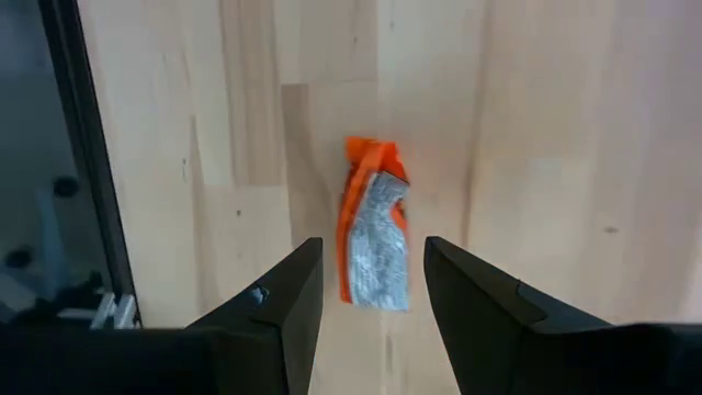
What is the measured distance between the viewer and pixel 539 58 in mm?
140

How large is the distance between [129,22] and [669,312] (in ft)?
0.91

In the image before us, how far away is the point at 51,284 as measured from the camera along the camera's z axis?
205 millimetres

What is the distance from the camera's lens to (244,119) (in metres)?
0.17

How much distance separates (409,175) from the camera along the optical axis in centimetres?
16.0

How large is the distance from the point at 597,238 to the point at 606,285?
23 mm

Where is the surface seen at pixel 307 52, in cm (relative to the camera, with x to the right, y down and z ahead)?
(-1.8, -6.2, 15.4)

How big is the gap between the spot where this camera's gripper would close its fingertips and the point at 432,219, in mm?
61

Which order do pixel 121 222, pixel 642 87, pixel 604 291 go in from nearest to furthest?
pixel 642 87, pixel 604 291, pixel 121 222

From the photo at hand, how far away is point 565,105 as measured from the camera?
0.467ft

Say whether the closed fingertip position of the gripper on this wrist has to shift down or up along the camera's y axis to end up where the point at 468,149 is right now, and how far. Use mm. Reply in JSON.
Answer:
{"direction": "up", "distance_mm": 38}

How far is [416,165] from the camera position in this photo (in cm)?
15.8

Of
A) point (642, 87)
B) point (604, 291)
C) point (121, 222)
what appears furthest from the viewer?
point (121, 222)

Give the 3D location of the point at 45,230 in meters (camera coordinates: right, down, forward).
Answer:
(-0.169, 0.020, 0.196)

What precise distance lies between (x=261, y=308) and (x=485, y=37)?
0.437ft

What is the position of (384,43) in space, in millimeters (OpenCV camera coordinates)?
(14, -63, 148)

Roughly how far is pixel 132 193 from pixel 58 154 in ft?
0.14

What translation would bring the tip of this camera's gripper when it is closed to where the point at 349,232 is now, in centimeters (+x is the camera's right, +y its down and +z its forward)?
(-1.1, -0.3, 4.5)

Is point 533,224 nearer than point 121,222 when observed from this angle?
Yes

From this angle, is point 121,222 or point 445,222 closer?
point 445,222

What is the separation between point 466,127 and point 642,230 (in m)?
0.09

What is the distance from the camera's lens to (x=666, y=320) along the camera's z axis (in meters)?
0.16

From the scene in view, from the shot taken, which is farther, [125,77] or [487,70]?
[125,77]

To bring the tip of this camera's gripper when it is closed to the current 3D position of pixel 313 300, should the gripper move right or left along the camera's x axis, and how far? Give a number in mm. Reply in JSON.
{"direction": "left", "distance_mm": 19}

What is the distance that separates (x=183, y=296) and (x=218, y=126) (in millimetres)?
99

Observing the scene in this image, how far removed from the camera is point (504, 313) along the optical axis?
0.213ft

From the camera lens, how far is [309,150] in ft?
0.54
